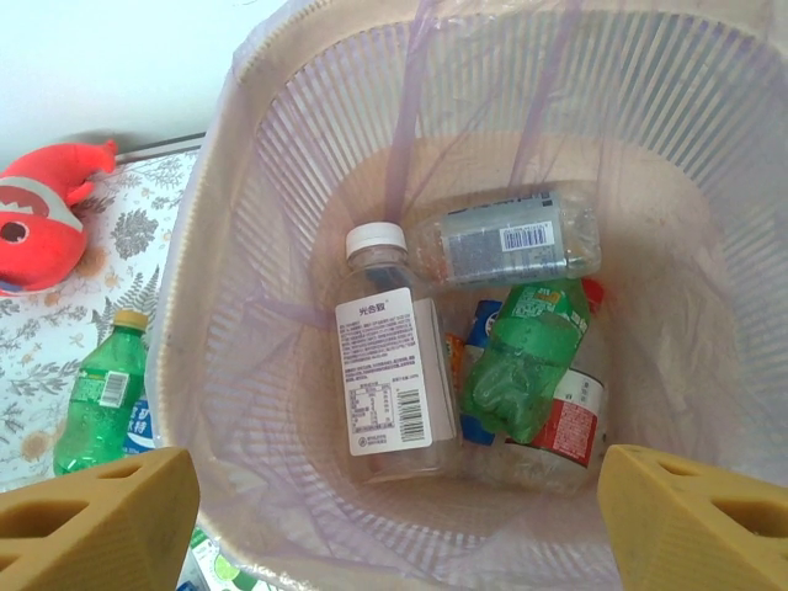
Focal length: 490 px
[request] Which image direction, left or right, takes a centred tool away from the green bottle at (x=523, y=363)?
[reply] Left.
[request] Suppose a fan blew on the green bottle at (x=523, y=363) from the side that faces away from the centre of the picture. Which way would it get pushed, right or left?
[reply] Left.
